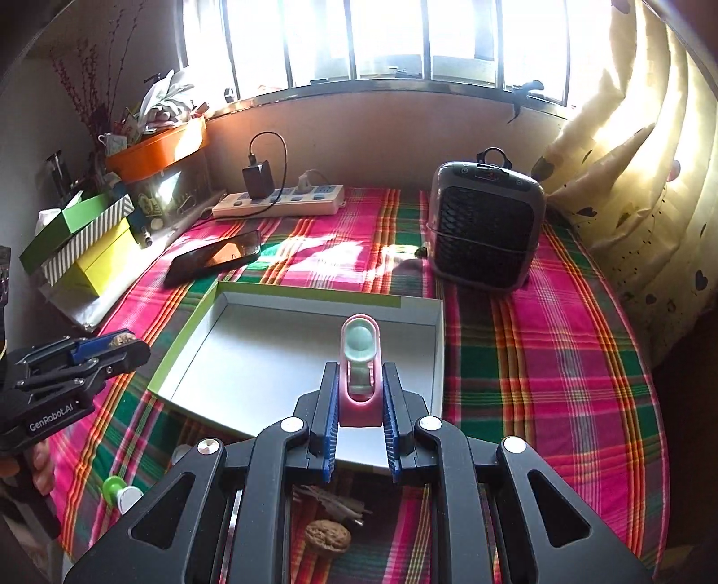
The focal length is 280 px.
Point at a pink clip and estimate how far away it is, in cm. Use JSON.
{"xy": [360, 410], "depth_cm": 10.1}
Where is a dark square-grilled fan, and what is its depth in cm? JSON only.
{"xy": [487, 211], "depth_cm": 22.6}
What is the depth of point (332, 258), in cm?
35.0
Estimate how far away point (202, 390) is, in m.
0.224
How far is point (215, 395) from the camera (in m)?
0.220
